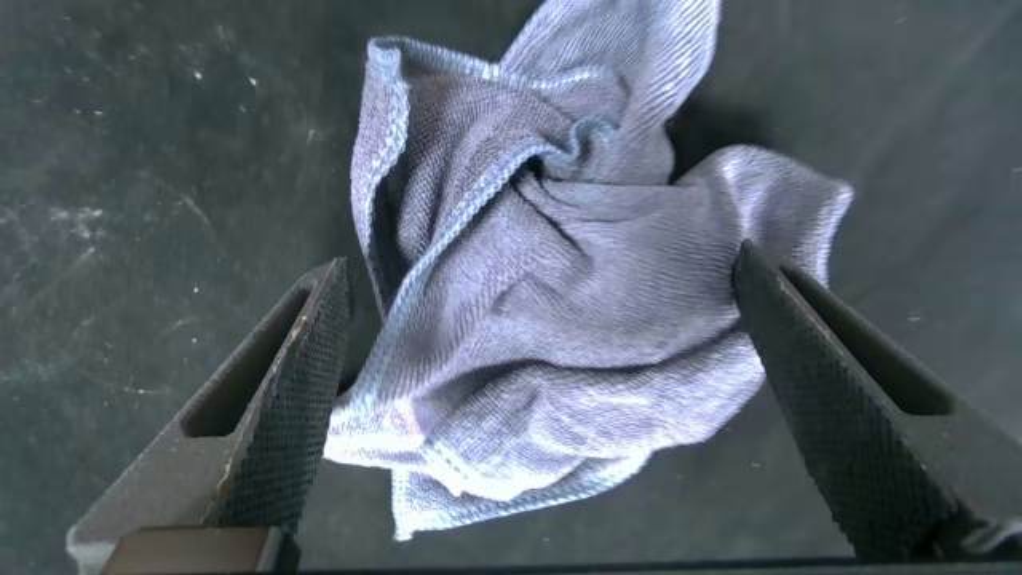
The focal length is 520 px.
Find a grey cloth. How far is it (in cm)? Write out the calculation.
Pixel: (562, 361)
Edge pixels: (377, 291), (847, 187)
Apparent span = sqrt((847 - 377)^2 + (291 - 187)^2) = 481 px
Physical span ≈ 12.9 cm
Distance from the camera = focal length * physical span / apparent span = 520 * 12.9 / 481 = 13.9 cm
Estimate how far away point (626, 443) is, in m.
0.146
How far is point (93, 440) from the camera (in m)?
0.162
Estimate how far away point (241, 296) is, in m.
0.157
